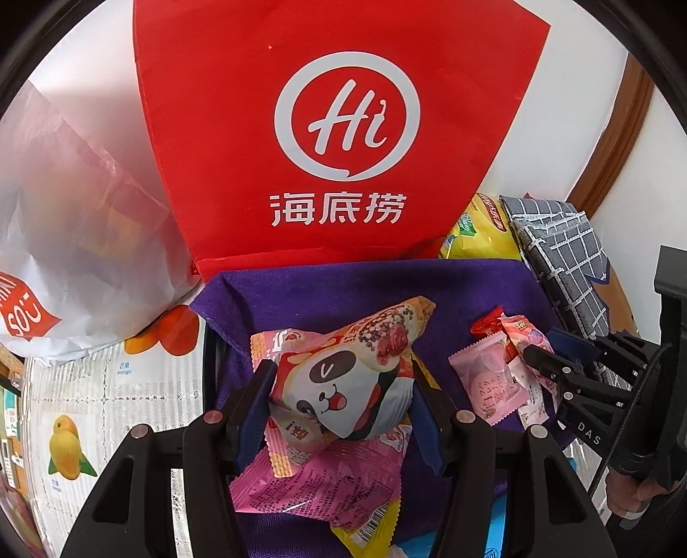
| the purple cloth at (344, 292) vs the magenta packet at (326, 481) nearer | The magenta packet. |
| measured depth of the puffy panda-face snack packet at (361, 386) | 9 centimeters. |
| distance between the purple cloth at (344, 292) and the magenta packet at (326, 481) | 15 centimeters. |
| distance from camera to the spot at (435, 265) | 23 centimeters. |
| the spot at (361, 362) to the puffy panda-face snack packet at (361, 386) dist | 1 centimeter. |
